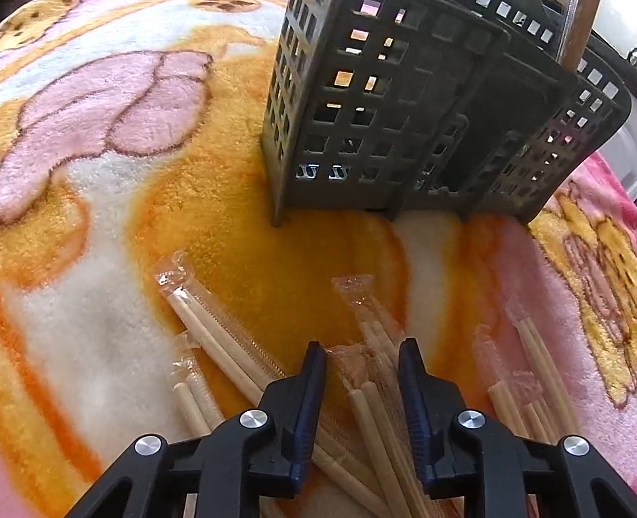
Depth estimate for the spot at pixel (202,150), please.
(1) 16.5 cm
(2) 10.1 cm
1
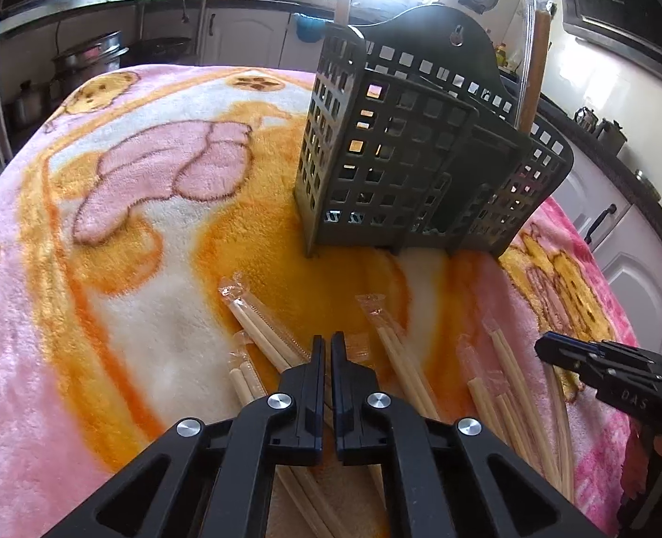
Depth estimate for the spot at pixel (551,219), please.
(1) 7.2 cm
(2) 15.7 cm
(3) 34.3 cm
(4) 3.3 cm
3
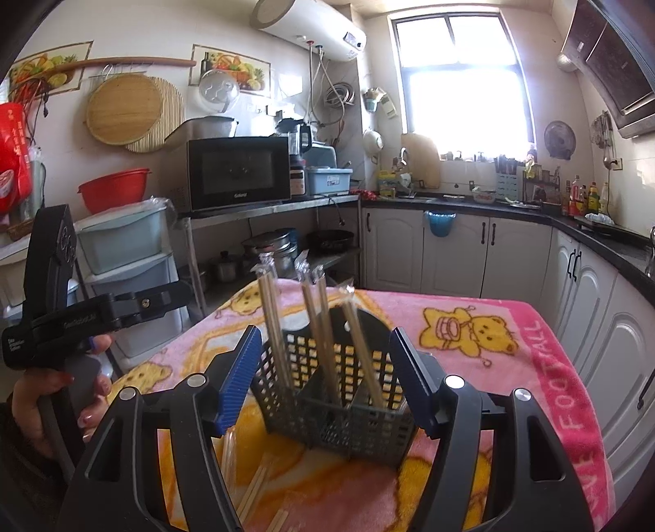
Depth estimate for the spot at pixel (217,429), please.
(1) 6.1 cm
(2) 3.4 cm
1
